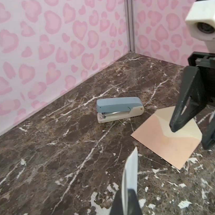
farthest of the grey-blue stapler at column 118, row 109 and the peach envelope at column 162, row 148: the grey-blue stapler
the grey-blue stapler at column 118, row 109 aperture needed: 6.8 centimetres
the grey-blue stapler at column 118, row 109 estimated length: 14.8 centimetres
